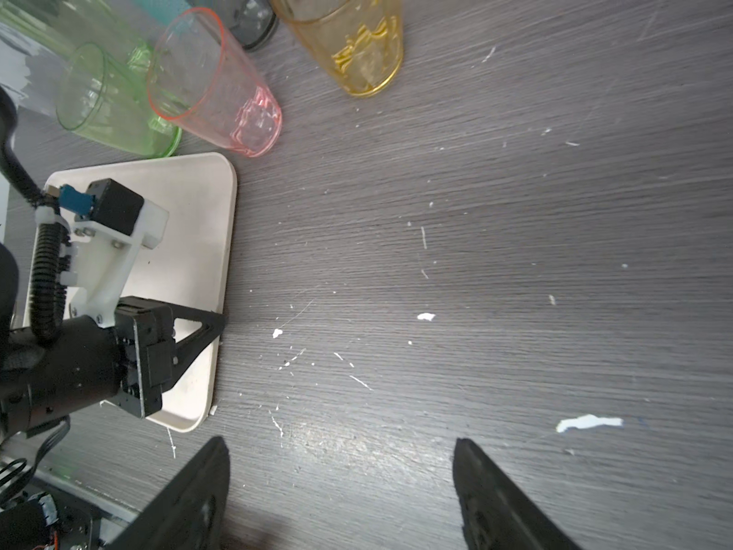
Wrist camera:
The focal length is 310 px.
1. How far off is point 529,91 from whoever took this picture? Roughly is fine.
approx. 23 centimeters
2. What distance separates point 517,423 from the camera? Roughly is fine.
approx. 21 centimeters
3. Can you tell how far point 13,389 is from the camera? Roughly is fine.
approx. 15 centimeters
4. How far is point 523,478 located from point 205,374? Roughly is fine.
approx. 28 centimeters
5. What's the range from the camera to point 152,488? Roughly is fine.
approx. 32 centimeters
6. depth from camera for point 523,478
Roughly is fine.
approx. 21 centimeters
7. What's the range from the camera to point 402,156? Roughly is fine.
approx. 26 centimeters
